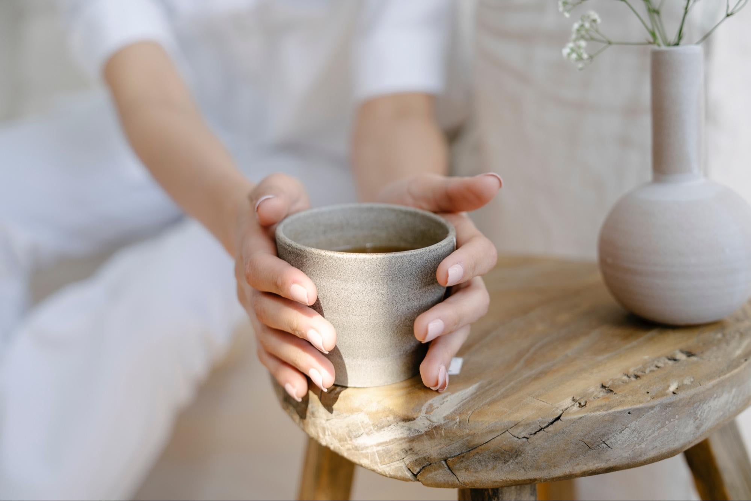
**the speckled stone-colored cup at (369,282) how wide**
3.5 in

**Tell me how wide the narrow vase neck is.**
1.1 in

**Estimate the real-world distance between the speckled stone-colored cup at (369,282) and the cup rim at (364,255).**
0.6 in

